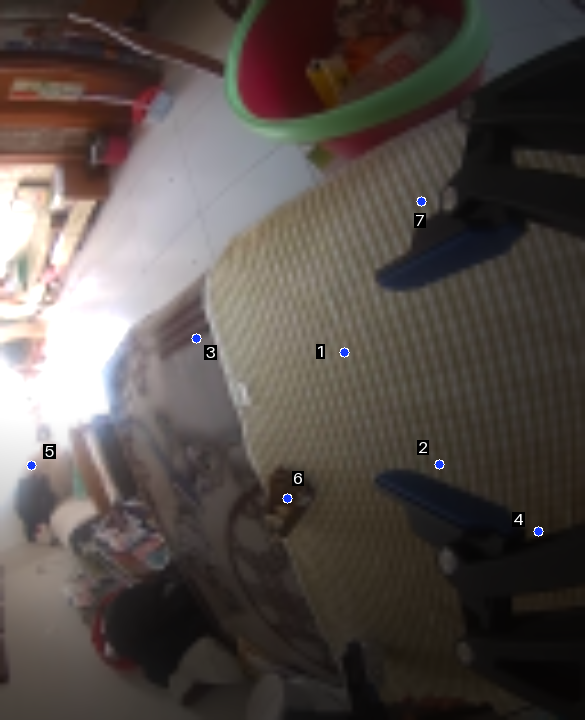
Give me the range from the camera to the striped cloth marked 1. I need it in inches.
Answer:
About 10.8 in.
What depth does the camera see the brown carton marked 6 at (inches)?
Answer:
About 13.0 in.
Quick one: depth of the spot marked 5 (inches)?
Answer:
About 98.9 in.
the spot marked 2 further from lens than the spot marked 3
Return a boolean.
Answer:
False
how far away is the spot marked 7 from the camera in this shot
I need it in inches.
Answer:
About 8.3 in.
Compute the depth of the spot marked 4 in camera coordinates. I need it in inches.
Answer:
About 7.5 in.
